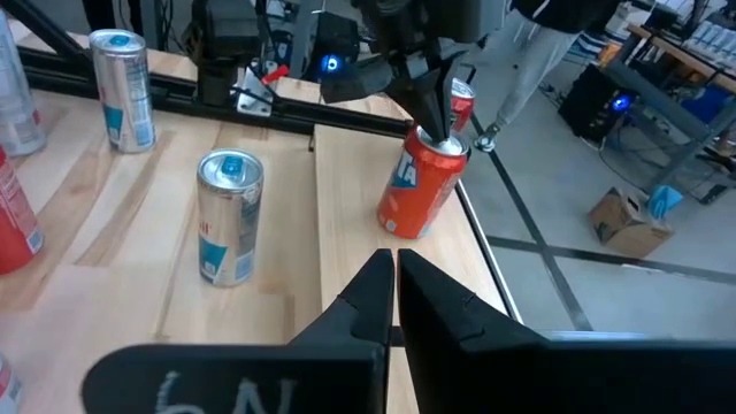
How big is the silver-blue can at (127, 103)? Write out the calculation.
Actual size ≈ 14.0 cm
Edges: (114, 29), (137, 151)
Size in pixels = √((137 − 114)² + (151 − 29)²) = 124 px
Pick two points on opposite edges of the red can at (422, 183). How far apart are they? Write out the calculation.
Actual size ≈ 6.4 cm
Edges: (393, 172), (448, 194)
Size in pixels = √((448 − 393)² + (194 − 172)²) = 59 px
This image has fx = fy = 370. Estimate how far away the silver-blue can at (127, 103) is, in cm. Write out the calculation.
Depth = focal length × actual size ÷ size in pixels = 370 × 14.0 ÷ 124 = 41.8 cm
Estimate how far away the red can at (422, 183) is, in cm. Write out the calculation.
Depth = focal length × actual size ÷ size in pixels = 370 × 6.4 ÷ 59 = 40.1 cm
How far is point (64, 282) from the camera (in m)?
0.331
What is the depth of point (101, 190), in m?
0.416
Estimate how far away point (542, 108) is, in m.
3.418
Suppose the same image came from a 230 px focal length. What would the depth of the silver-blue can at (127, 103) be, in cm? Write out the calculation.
Depth = focal length × actual size ÷ size in pixels = 230 × 14.0 ÷ 124 = 26.0 cm
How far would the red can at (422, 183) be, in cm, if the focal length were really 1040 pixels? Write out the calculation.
Depth = focal length × actual size ÷ size in pixels = 1040 × 6.4 ÷ 59 = 112.8 cm
